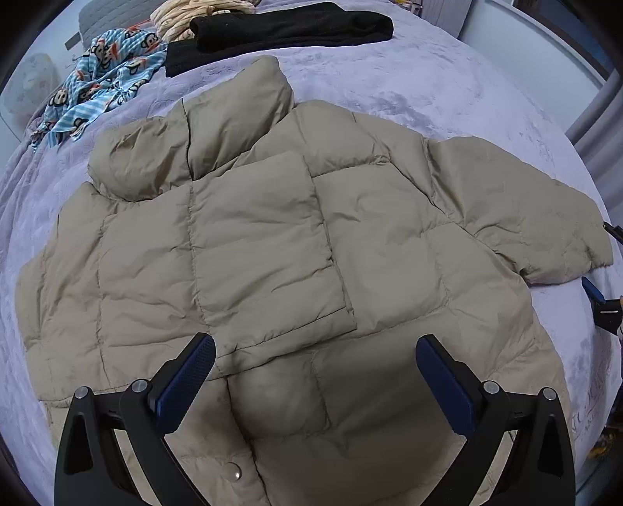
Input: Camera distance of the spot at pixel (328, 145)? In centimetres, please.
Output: 18.0 centimetres or so.
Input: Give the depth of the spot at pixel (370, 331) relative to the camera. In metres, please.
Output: The depth is 0.147 metres.
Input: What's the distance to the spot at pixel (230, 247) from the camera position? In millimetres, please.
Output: The camera is 156 millimetres from the spot at pixel (230, 247).
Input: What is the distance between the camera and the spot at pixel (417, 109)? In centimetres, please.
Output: Roughly 24.3 centimetres from the viewpoint.
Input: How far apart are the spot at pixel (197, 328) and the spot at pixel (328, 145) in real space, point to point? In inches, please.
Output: About 6.7 inches apart.
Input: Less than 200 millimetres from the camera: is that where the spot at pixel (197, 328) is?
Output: Yes.
